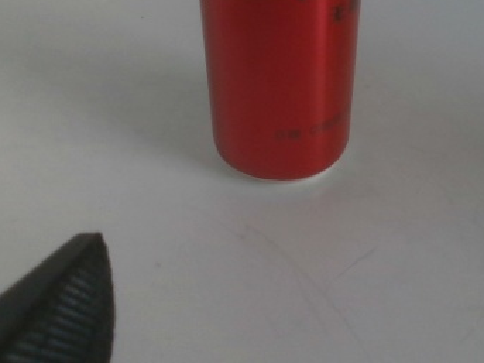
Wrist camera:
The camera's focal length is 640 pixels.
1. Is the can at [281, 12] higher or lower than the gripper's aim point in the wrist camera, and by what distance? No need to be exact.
Up 3 cm.
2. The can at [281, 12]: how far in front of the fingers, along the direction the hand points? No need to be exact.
9 cm.
